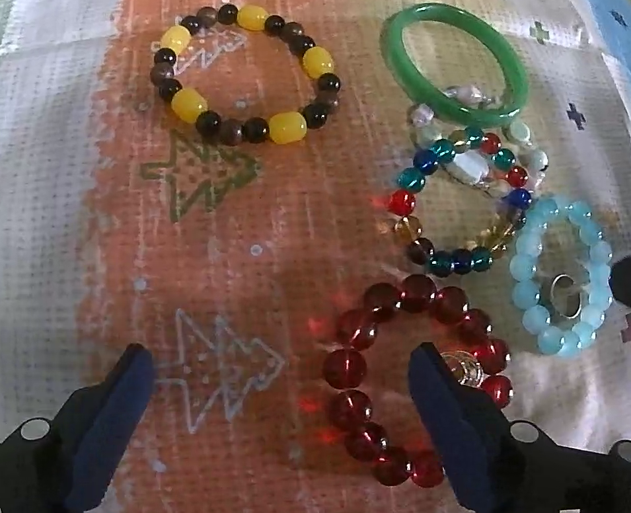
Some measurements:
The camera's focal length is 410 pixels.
Work out how far the point at (618,127) is from the camera's viewpoint. [m] Answer in a sentence. Looking through the camera, the point at (618,127) is about 0.183 meters away.
Measure the point at (336,147) to the point at (434,467), straight line. [m] Answer in a sentence. As the crow flies, the point at (336,147) to the point at (434,467) is 0.122 meters.
What's the camera depth reading for the point at (581,408) (m)? Answer in a sentence. In this image, the depth of the point at (581,408) is roughly 0.138 meters.
From where this photo was taken, how far away is the point at (434,467) (m)? Answer in a sentence. Seen from the camera, the point at (434,467) lies at a depth of 0.123 meters.
From where this photo was taken, how far away is the point at (336,147) (m)? Answer in a sentence. The z-distance from the camera to the point at (336,147) is 0.151 meters.
From the viewpoint of this shot, is the point at (2,63) under 0.3 meters away? Write 1 for yes and 0 for no. 1
Which of the point at (221,506) and the point at (487,81) is at the front, depth-wise? Answer in a sentence. Between the point at (221,506) and the point at (487,81), the lens is nearest to the point at (221,506).
So how far is the point at (581,408) from the point at (618,127) (m)? Answer in a sentence. The segment joining the point at (581,408) and the point at (618,127) has a length of 0.160 meters.
